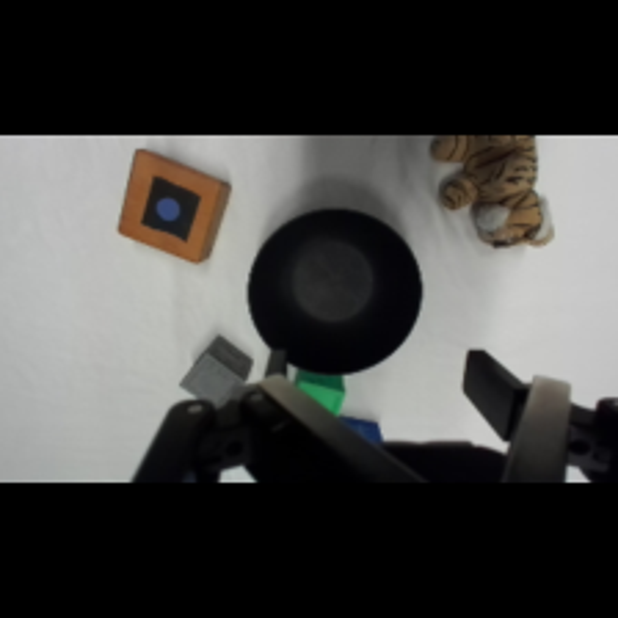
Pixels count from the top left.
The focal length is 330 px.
> Estimate the distance from the camera to the bowl at (x=335, y=291). Round it.
40 cm.
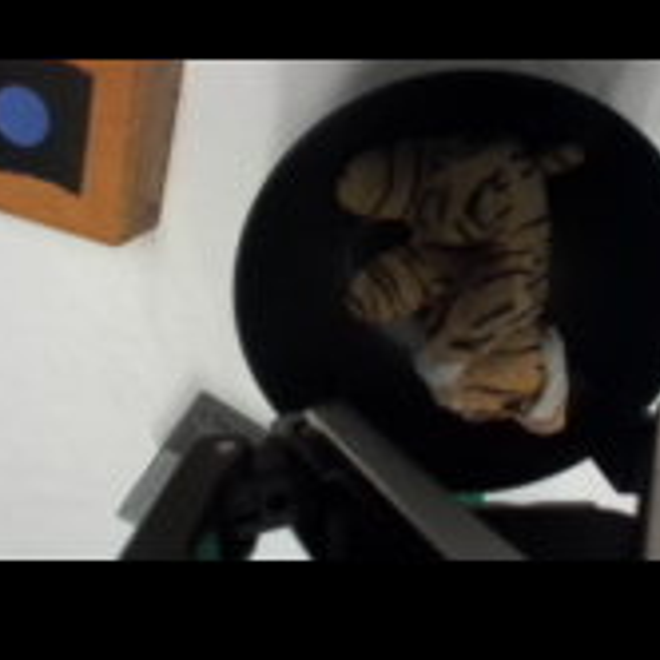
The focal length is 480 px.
> Estimate the distance from the camera to the orange-brown block at (x=45, y=145). Round it.
20 cm.
